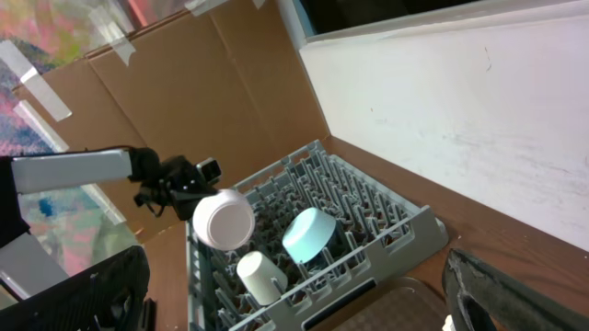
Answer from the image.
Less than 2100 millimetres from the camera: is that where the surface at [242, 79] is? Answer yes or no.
Yes.
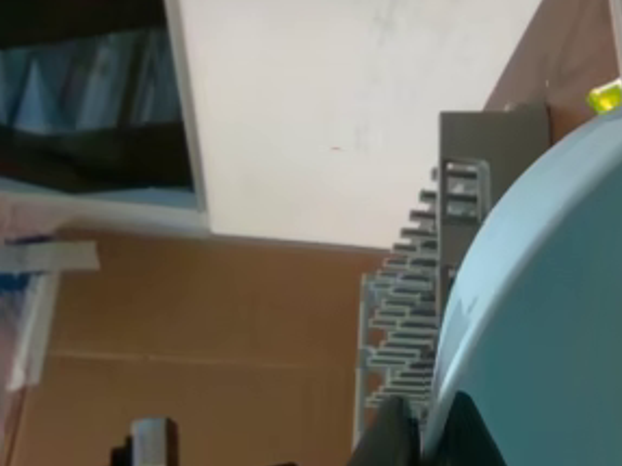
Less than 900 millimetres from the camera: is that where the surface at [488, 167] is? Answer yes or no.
Yes.
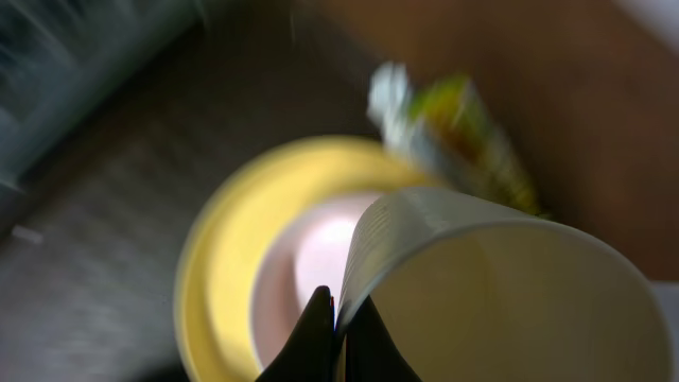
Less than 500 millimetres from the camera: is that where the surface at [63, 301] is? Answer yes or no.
Yes.
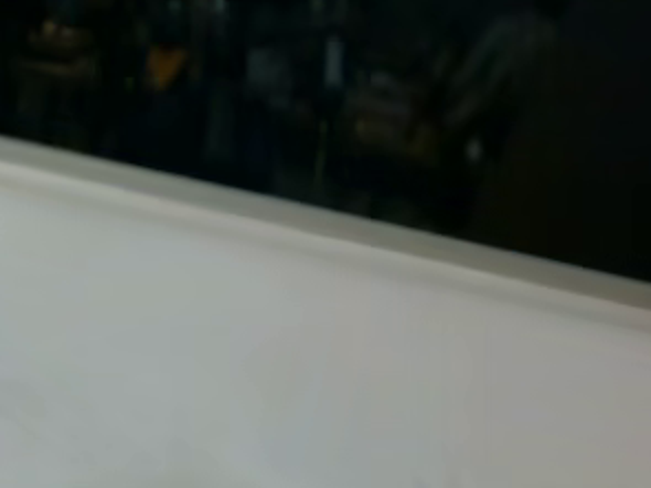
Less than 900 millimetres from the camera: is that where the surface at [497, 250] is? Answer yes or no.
Yes.
